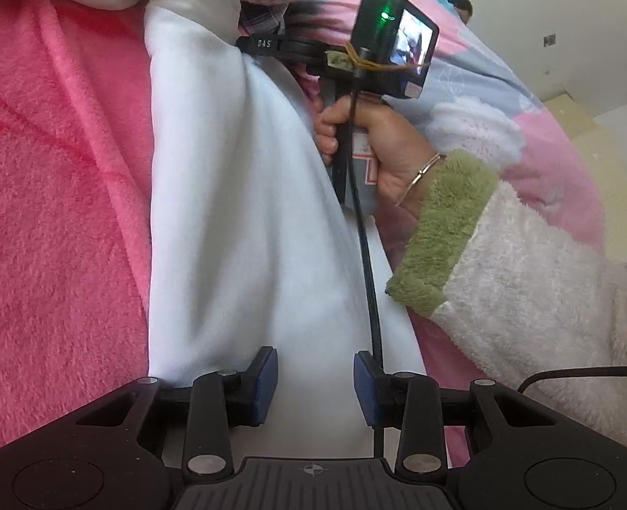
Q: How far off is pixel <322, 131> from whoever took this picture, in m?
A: 0.283
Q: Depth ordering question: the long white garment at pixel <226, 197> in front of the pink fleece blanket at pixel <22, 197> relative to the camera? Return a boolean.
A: false
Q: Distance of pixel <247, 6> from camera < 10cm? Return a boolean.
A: false
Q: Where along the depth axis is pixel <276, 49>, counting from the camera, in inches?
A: 9.9
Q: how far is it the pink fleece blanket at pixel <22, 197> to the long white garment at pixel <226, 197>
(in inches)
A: 3.4
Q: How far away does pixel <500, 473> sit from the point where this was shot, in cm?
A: 5.2
